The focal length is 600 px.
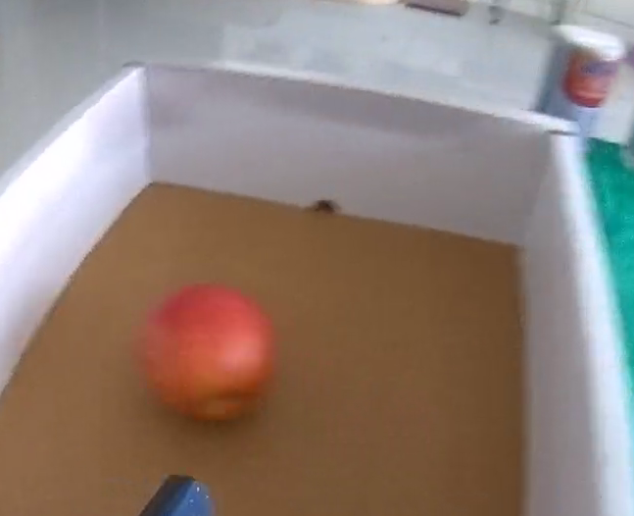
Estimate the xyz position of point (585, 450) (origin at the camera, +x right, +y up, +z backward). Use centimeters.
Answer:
(9.6, -7.0, -19.7)

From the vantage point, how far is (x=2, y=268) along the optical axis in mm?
300

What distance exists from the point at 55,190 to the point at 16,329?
83 millimetres

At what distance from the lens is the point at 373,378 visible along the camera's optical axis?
0.322 m

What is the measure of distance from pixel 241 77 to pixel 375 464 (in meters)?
0.259

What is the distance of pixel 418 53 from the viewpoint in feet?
6.949

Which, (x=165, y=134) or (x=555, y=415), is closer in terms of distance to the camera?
(x=555, y=415)

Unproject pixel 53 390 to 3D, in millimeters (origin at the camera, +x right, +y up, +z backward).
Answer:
(-147, -68, -306)

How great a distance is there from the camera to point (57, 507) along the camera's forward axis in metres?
0.254

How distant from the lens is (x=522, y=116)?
0.363m

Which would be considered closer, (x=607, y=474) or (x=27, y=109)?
(x=607, y=474)

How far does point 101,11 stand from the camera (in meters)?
2.403

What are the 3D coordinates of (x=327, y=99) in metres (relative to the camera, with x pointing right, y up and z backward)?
(0.005, 0.103, -0.386)

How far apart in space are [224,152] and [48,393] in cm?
20.6

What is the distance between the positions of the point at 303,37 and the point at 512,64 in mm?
790

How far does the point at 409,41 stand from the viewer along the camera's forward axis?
220.2 centimetres

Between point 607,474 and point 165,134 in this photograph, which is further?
point 165,134

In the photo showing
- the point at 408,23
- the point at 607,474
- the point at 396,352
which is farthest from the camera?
the point at 408,23

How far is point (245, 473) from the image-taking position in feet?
0.906

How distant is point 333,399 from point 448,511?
0.084 metres

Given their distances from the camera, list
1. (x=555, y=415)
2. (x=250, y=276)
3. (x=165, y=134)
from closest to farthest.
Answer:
(x=555, y=415) < (x=250, y=276) < (x=165, y=134)

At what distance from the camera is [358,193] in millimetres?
420

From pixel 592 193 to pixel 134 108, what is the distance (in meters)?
0.380
